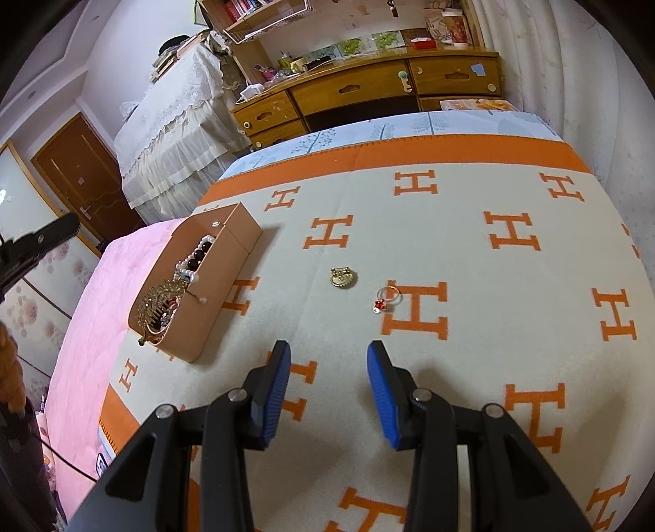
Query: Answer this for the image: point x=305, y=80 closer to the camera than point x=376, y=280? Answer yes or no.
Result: no
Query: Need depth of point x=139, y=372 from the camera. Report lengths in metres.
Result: about 0.245 meters
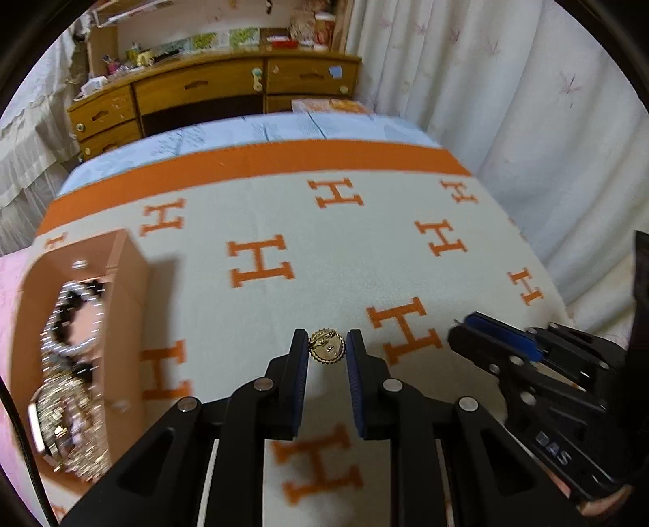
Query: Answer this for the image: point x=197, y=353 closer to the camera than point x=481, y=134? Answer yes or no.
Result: yes
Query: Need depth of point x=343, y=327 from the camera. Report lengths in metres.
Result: about 0.165 meters
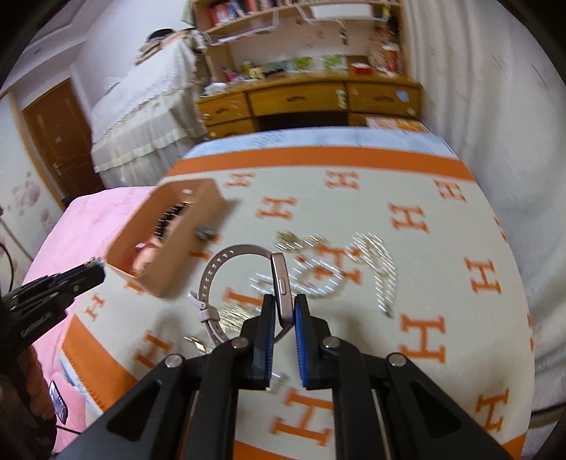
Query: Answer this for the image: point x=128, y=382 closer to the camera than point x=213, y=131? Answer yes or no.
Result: yes
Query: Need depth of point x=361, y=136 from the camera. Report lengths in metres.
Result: about 0.401 meters
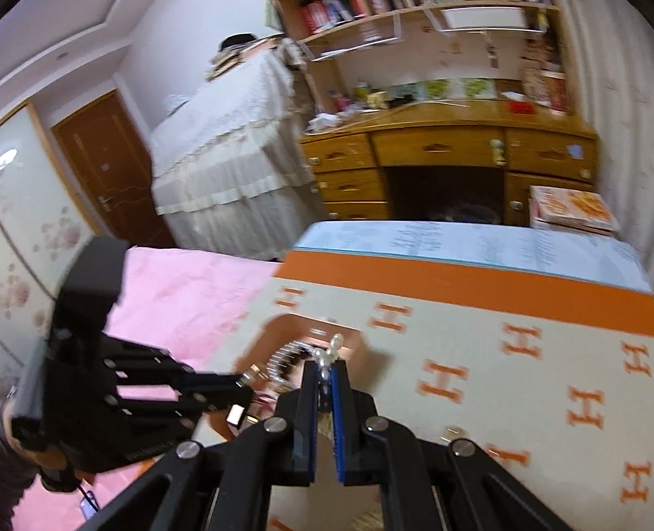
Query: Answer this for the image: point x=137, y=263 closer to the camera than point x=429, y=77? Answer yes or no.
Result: no
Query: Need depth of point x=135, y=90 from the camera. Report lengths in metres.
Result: about 2.104 meters
